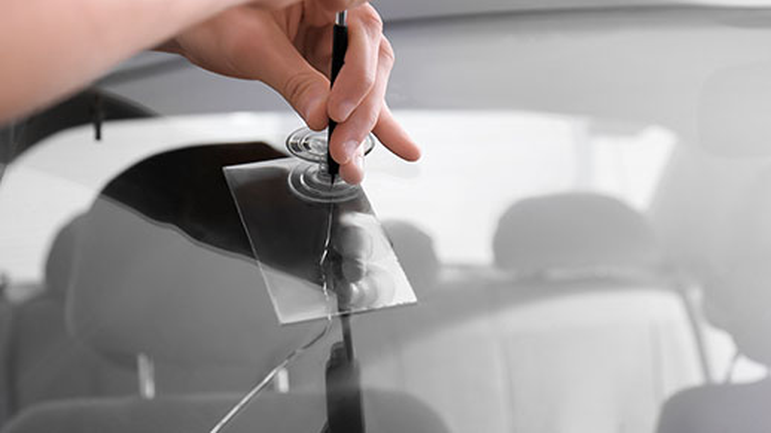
From where the picture was taken, the headrest located at column 171, row 267 is about 1.4 metres away.
Measured from the camera, the point at column 685, row 299 is 1.4 metres away.
The point at column 529, row 197 is at a depth of 1.5 metres.
The scene depth at the point at column 463, row 90 is 1.7 metres.
